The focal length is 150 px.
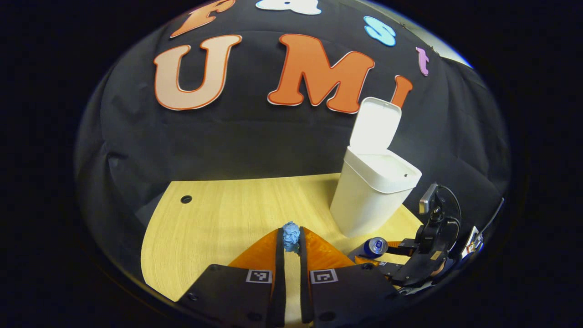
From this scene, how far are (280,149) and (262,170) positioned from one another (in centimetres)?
13.1

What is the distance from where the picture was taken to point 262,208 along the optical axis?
522mm

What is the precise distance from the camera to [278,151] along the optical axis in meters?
0.56

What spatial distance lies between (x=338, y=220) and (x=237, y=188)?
43.4 cm

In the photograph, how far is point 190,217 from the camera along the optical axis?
410 millimetres

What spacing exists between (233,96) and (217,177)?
385mm

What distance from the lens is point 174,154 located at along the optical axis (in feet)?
1.41

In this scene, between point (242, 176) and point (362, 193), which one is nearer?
point (362, 193)

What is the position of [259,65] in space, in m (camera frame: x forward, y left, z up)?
(0.322, 0.092, 0.334)

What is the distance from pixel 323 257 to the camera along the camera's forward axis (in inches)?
3.15

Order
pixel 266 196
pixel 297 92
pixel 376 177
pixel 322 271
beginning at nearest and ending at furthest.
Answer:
pixel 322 271 → pixel 376 177 → pixel 297 92 → pixel 266 196

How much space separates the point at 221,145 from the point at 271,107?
0.23 metres

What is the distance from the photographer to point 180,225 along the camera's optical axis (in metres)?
0.36

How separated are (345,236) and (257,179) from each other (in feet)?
1.55

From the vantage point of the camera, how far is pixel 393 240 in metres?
0.37

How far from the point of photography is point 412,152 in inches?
29.07

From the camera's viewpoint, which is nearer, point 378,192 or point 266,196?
point 378,192

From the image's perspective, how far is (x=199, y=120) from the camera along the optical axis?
1.270 ft

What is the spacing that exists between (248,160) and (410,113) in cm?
89.1

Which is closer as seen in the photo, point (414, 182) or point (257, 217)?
point (414, 182)

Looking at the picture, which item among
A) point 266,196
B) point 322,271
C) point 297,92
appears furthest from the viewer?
point 266,196

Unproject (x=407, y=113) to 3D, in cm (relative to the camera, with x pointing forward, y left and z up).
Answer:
(55.9, -64.2, 33.3)

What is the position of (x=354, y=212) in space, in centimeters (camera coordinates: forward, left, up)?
(37.6, -18.3, -15.2)
